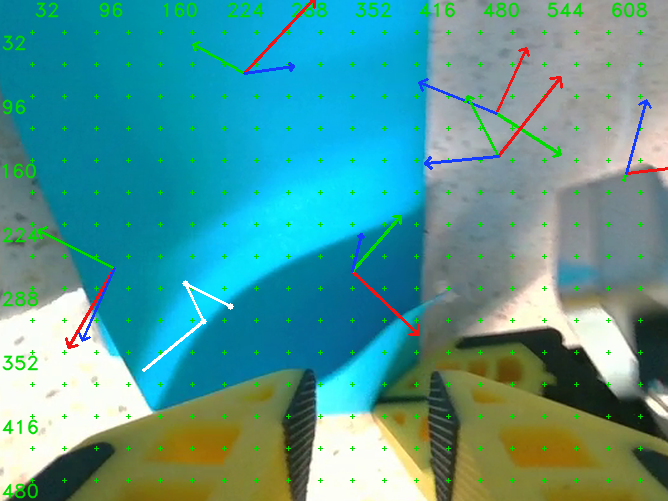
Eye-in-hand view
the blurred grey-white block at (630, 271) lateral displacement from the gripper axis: right: 5.1 centimetres
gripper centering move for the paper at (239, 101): left: 3.1 centimetres, up: 4.5 centimetres
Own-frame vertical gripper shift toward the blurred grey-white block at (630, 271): up
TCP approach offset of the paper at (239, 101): 4.3 centimetres
